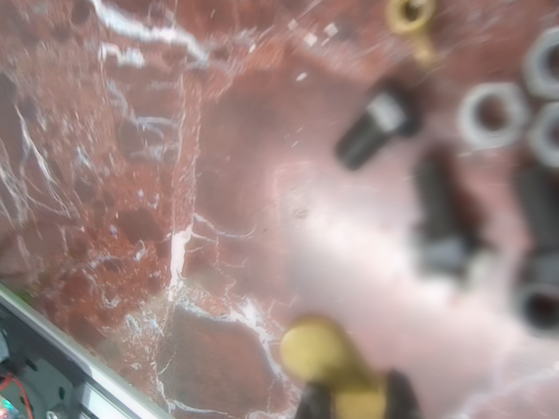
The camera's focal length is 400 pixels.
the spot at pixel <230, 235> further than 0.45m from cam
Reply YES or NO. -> NO
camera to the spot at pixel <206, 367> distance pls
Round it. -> Estimated at 0.28m.
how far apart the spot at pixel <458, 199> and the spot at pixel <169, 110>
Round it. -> About 0.17m, straight-line.
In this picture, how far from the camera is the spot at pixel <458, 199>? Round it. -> The camera is 0.17m from the spot at pixel <458, 199>.
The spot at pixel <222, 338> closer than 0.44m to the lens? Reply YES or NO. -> YES
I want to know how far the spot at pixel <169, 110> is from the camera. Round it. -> It's roughly 0.24m from the lens.
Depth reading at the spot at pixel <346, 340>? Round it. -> 0.09m or so.
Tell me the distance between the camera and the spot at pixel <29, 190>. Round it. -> Its depth is about 0.33m.
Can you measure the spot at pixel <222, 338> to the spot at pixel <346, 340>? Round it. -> ~0.18m
